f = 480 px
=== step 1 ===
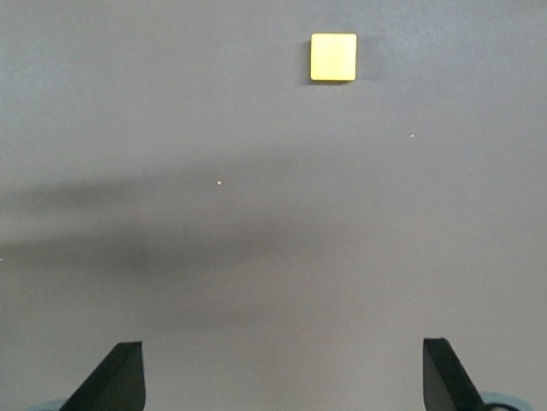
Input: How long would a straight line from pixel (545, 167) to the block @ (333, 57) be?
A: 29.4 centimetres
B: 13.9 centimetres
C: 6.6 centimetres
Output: A
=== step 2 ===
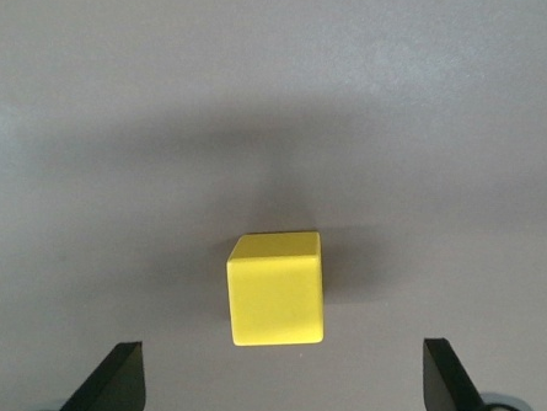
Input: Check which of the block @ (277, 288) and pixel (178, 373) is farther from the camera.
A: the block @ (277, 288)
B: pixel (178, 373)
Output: B
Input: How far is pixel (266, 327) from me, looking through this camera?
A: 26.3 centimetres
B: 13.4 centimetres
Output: A
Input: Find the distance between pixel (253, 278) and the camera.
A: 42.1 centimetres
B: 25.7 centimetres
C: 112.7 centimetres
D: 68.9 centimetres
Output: B
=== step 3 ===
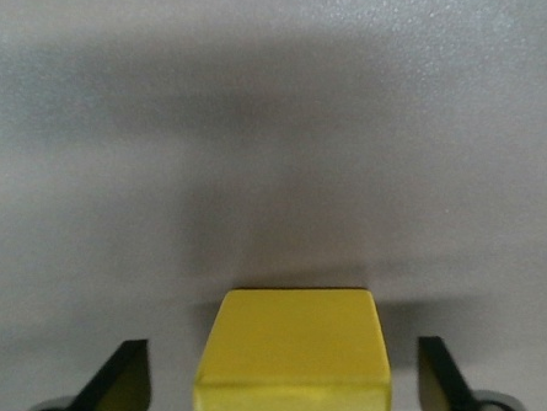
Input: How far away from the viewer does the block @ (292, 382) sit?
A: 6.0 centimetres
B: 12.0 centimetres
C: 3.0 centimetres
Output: B
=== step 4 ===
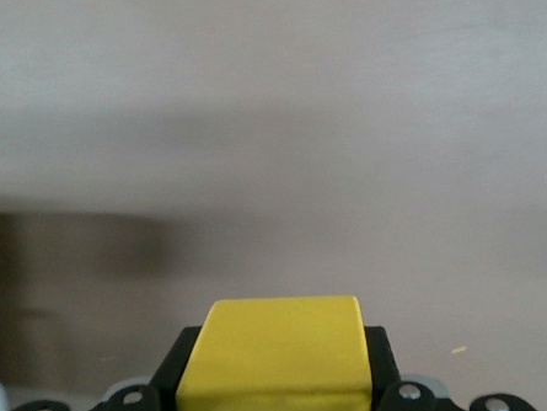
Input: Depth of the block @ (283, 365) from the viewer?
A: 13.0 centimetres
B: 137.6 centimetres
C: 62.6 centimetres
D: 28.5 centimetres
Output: A
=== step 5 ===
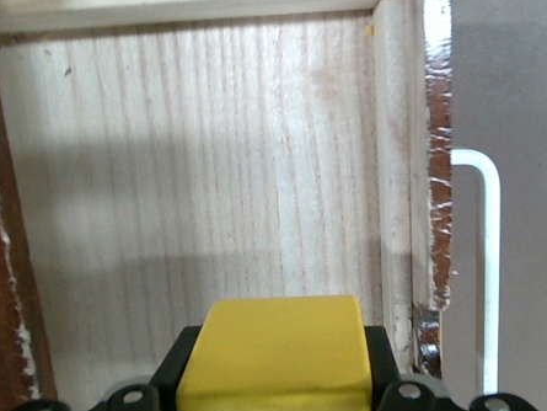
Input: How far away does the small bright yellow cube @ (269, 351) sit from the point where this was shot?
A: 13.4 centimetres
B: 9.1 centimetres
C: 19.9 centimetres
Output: A
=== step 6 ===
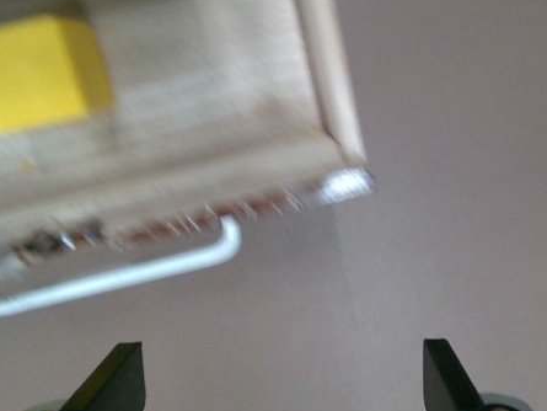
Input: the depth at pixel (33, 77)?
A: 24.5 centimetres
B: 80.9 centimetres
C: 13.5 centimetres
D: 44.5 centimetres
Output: A
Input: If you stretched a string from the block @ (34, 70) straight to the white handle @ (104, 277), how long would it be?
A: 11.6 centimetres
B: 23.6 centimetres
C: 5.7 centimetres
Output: B
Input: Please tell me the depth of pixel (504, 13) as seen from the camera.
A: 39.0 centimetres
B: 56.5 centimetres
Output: A
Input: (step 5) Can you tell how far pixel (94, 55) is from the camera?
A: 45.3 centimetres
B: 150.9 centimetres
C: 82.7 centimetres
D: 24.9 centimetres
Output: D
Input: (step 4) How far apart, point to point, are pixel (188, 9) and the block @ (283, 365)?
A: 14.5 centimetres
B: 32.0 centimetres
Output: B
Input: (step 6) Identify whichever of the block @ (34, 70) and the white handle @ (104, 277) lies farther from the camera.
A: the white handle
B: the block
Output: A
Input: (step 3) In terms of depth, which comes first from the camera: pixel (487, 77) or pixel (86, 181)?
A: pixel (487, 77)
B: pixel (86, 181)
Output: A
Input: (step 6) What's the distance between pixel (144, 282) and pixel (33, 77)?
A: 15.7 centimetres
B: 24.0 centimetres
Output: B
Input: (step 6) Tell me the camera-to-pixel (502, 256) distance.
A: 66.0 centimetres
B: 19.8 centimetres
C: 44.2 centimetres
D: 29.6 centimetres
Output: C
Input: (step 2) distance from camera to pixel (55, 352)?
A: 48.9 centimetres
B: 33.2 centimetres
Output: B
